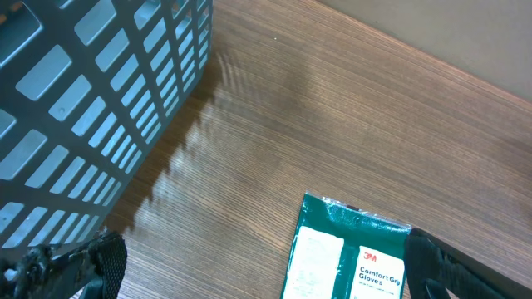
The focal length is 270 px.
Operator: Sweeping sideways from the photo's centre, which direction gets you to the edge without ever passing the package, left or right? Return JSON.
Robot: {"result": "left"}
Operator: Is it false that the package sits right of the photo's centre? Return JSON.
Robot: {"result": "no"}
